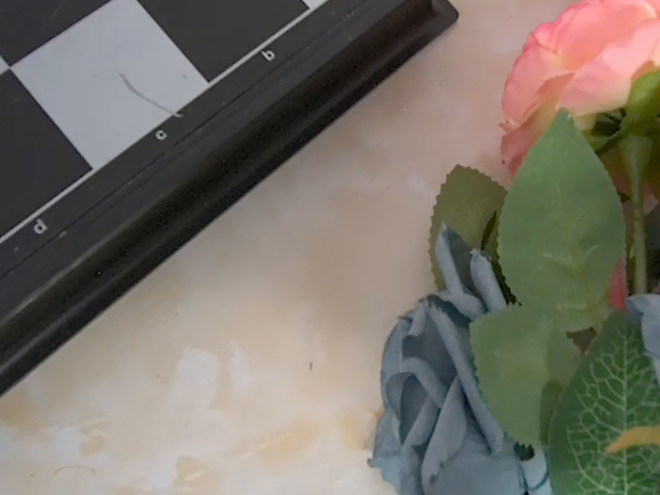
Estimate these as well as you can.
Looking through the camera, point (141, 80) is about 19 centimetres away.
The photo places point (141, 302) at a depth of 21 centimetres.
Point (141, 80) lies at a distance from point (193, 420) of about 9 centimetres.
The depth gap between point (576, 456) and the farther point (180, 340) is 7 centimetres.
